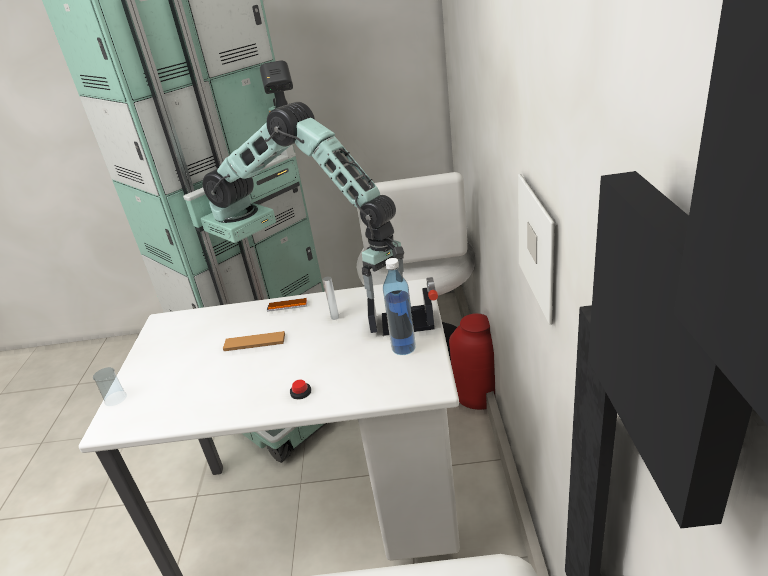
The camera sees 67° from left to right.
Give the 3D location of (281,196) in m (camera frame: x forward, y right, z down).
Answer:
(2.212, -0.389, -0.347)

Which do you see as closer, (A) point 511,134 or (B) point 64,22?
(A) point 511,134

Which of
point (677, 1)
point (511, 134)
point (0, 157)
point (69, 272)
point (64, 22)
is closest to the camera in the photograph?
point (677, 1)

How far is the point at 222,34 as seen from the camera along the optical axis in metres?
1.86

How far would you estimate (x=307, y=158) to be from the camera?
2.79m

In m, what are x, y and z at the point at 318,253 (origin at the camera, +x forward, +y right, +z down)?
(3.054, -0.343, -0.181)

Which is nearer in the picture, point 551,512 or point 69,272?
point 551,512

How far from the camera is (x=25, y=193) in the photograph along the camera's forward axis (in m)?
2.82

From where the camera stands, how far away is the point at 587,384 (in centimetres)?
89.6

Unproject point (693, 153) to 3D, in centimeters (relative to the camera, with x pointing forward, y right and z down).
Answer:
(61.5, 32.7, -14.2)

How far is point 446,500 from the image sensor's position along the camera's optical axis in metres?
1.66

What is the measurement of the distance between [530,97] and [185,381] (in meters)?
1.16

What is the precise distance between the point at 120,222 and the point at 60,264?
0.43 meters

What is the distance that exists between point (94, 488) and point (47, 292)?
127.7cm

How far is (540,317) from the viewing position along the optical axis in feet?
4.64

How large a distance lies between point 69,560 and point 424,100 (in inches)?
91.04

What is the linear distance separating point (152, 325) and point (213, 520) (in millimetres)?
765

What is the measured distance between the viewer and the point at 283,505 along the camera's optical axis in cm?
213.2

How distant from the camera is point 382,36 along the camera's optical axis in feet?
8.28

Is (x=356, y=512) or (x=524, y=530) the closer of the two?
(x=524, y=530)

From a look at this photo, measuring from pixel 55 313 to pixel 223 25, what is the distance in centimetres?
208.2

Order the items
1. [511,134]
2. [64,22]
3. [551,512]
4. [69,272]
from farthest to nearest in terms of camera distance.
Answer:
[69,272] > [64,22] > [551,512] > [511,134]

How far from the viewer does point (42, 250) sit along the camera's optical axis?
2980 mm
